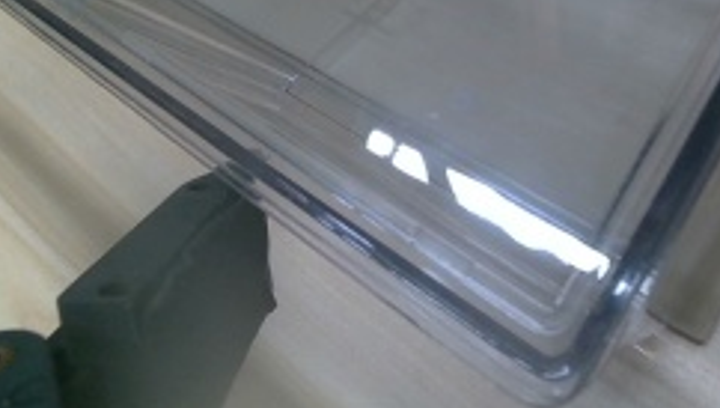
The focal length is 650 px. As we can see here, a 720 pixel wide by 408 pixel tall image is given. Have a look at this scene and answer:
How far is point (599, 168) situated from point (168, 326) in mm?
125

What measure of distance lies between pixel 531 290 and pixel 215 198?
3.44 inches

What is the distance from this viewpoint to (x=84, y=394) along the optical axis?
7.3 cm

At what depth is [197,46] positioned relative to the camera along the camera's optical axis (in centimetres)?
23.6

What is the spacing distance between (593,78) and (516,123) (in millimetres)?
27

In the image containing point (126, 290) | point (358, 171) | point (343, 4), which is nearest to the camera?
point (126, 290)

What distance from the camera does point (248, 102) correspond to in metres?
0.213

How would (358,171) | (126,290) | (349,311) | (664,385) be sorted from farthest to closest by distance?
(358,171)
(349,311)
(664,385)
(126,290)

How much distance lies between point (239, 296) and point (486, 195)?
3.75 inches

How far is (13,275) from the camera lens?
20.2cm

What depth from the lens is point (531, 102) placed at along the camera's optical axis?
0.182 metres

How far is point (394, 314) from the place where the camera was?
0.528 ft

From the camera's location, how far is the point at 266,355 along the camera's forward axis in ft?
0.543

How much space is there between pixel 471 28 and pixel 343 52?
0.043 meters

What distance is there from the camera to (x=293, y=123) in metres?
0.203

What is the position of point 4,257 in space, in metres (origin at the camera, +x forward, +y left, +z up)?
(0.207, 0.103, -0.015)

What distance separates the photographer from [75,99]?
23.9 cm

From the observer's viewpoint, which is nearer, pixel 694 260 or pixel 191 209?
pixel 191 209

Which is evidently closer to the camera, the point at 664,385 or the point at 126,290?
the point at 126,290

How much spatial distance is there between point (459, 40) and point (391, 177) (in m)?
0.054

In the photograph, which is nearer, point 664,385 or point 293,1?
point 664,385

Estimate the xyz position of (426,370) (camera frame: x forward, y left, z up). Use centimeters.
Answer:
(15.1, -1.6, -3.8)

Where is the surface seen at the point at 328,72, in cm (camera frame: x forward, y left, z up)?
(21.1, 1.0, 4.3)
